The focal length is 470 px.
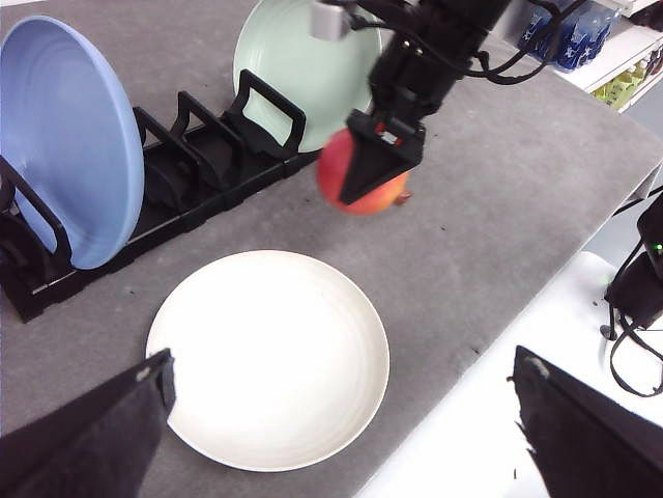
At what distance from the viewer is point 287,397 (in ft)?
1.312

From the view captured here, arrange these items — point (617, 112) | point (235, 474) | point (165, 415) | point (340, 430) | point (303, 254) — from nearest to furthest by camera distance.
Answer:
point (165, 415), point (235, 474), point (340, 430), point (303, 254), point (617, 112)

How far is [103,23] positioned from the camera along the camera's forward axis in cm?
69.4

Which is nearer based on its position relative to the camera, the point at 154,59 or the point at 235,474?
the point at 235,474

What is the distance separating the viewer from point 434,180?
24.69 inches

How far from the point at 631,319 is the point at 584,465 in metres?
0.513

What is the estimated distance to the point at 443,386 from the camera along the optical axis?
0.441m

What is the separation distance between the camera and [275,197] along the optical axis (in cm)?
54.9

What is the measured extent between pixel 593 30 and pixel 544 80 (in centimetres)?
94.4

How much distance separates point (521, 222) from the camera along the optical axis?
1.996 feet

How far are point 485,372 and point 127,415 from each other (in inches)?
16.41

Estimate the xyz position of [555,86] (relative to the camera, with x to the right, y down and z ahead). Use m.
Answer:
(0.385, -0.295, 0.865)

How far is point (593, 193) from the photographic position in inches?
26.84

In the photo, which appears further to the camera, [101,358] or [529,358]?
[101,358]

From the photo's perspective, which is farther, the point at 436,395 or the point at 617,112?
the point at 617,112

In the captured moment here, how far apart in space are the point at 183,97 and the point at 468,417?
43.6 centimetres

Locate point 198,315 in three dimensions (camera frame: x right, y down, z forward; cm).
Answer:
(-13.1, 6.1, 42.3)

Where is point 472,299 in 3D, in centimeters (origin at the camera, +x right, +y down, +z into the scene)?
(14.0, 5.6, 51.4)

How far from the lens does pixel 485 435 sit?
422 mm

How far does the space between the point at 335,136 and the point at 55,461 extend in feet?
1.271

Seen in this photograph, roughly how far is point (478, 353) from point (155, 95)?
507mm

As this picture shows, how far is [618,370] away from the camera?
1.608 feet

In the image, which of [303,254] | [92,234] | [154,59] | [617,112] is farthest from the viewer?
[617,112]
